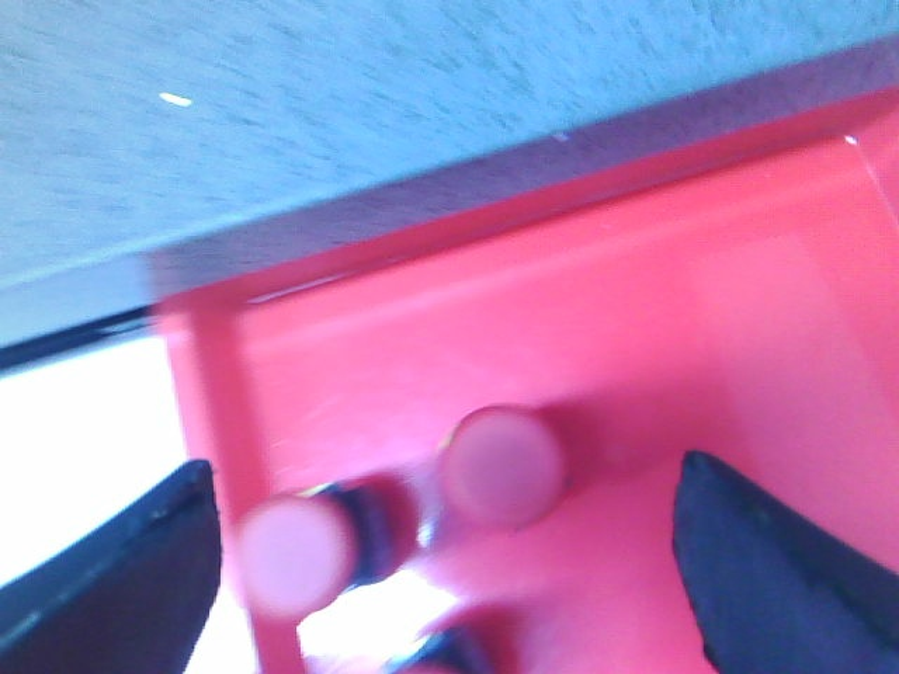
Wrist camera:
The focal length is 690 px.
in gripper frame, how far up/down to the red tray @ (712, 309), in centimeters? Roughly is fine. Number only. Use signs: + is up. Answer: -3
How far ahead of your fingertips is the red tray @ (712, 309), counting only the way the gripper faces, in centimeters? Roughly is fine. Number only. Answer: 18
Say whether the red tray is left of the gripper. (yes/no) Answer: no
